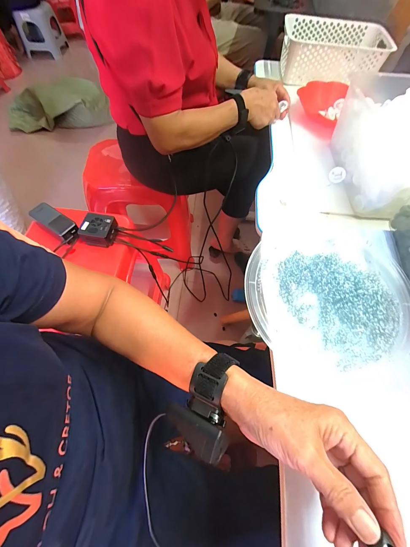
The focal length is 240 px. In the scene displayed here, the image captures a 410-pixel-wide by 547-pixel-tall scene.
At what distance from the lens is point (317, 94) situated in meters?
0.67

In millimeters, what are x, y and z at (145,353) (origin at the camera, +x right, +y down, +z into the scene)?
(-68, 93, 276)

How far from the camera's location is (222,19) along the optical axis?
105.0cm

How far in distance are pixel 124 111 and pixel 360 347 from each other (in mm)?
708

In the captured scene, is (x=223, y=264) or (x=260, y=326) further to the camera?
(x=223, y=264)

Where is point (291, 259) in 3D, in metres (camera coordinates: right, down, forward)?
(0.129, -0.021, 0.356)

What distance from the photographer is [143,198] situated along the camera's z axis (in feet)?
2.78

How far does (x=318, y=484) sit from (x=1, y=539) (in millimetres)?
226

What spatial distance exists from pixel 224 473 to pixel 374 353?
34.5cm

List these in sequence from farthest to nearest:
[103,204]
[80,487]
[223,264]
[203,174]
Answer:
[223,264] > [103,204] > [203,174] > [80,487]

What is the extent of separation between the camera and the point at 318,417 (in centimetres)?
20.7

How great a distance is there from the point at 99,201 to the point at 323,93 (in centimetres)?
79.7

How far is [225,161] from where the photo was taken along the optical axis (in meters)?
0.67

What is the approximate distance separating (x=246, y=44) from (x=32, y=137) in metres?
1.77

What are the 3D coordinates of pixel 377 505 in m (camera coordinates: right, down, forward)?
(0.130, 0.175, 0.181)

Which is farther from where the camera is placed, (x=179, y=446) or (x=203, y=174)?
(x=203, y=174)

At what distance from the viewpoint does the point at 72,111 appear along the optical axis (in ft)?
6.09

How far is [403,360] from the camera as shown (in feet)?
1.03

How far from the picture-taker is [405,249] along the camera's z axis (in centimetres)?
36.5

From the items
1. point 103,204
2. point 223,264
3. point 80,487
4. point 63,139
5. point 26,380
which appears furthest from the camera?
point 63,139

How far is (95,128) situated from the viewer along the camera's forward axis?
168.3 centimetres

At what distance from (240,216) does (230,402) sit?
2.726ft

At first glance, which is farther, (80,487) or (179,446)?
(179,446)
